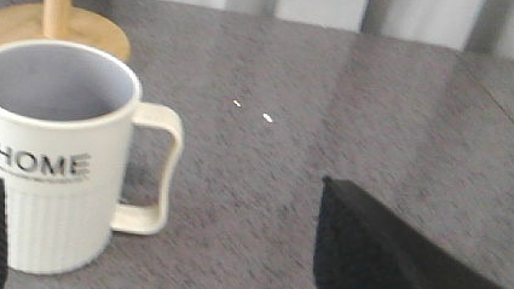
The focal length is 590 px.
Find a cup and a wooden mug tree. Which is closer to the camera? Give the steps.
Cup: at (57, 107), depth ≈ 34.0 cm
Wooden mug tree: at (57, 19), depth ≈ 49.8 cm
Comparison: 34.0 < 49.8
Closer to the camera: cup
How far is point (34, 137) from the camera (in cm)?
26.0
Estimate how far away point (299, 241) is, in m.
0.36
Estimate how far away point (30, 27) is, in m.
0.51
